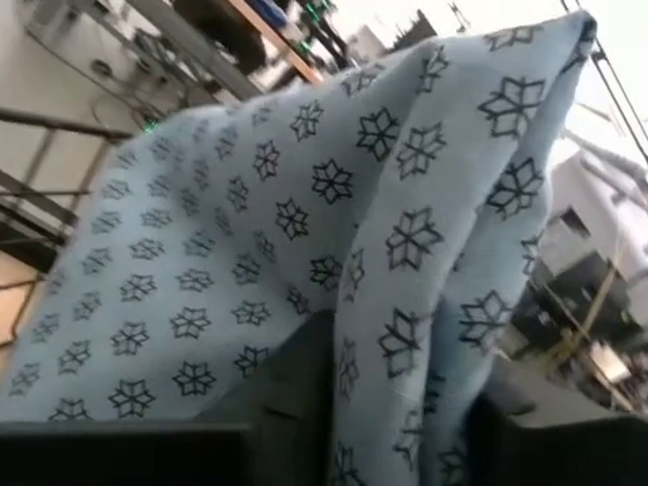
**Does the robot need to move its hand up or down, as its camera sees things, to point at the teal patterned cloth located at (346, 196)?**
up

**Depth reading at the teal patterned cloth? Answer in centimetres.**
10.1

**Looking at the image, how far left or right of the fingertips is the teal patterned cloth? Answer in centimetres. Count right as positive.**
-0.6

